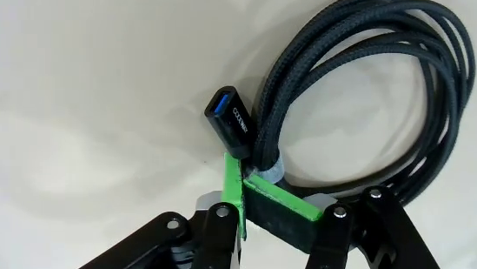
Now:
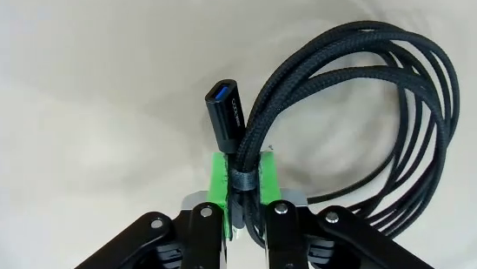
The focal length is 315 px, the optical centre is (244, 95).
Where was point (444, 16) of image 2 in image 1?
out of view
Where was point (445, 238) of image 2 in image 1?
[453, 233]
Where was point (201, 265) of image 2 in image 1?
on the gripper
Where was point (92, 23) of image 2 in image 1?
out of view
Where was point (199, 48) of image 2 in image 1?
[228, 17]
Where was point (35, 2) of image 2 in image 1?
out of view
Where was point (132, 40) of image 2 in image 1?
[140, 2]
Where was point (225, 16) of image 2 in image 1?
out of view
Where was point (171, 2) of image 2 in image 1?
out of view
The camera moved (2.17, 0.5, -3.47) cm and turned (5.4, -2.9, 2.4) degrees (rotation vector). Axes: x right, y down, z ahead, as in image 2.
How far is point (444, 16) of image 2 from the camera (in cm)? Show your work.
Match in image 1: out of view, so can't triangulate
Depth by eye ≈ 16.8 cm
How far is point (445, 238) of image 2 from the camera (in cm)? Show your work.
Match in image 1: (453, 233)
Lens distortion: too large to triangulate
Depth by eye ≈ 26.4 cm
